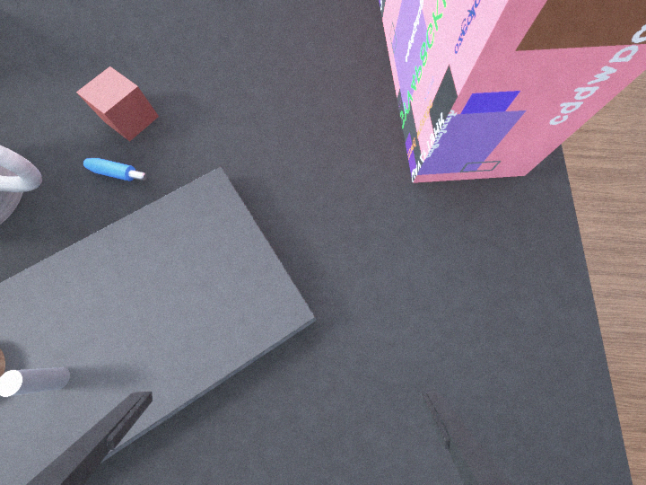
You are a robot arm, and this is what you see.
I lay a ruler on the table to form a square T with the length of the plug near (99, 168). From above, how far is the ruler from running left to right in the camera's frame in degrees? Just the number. 75
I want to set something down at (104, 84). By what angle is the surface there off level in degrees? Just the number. 0
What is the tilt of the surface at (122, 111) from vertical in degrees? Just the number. 0
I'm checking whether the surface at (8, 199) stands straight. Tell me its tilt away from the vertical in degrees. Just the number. 11
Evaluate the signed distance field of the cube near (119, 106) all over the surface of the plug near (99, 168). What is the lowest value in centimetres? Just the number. 2
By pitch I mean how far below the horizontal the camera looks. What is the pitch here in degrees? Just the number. 71
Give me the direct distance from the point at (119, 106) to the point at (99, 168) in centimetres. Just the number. 4
